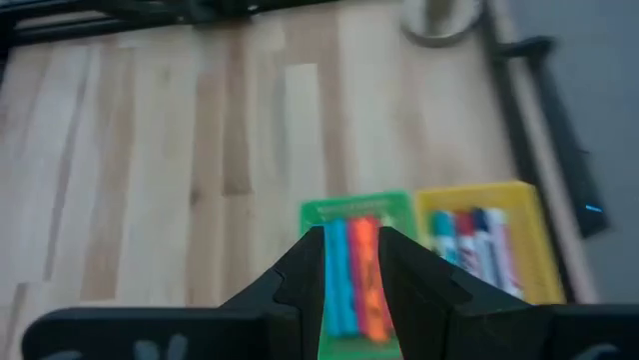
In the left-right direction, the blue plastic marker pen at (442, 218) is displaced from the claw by 118 millimetres right.
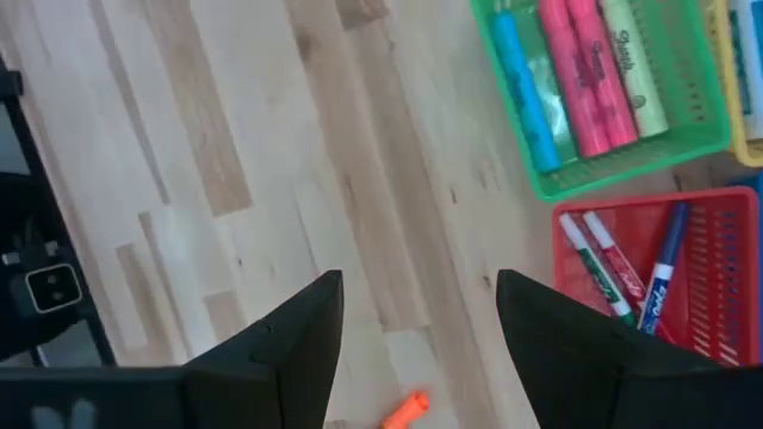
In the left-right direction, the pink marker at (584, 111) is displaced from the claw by 132 millimetres right.
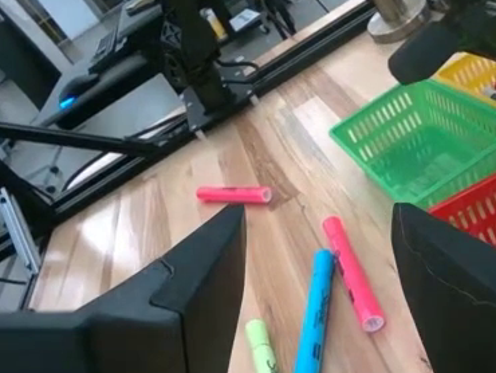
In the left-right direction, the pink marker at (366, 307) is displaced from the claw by 55 millimetres right.
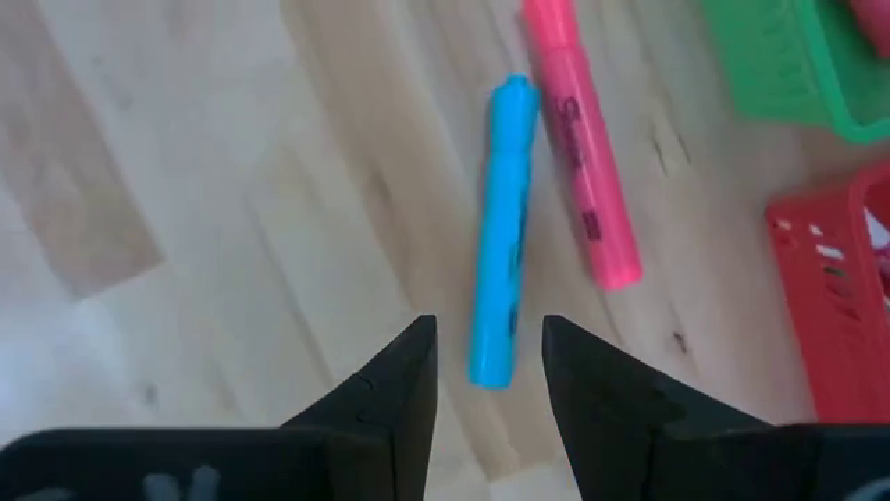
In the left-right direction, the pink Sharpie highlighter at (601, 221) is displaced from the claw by 48 millimetres right.
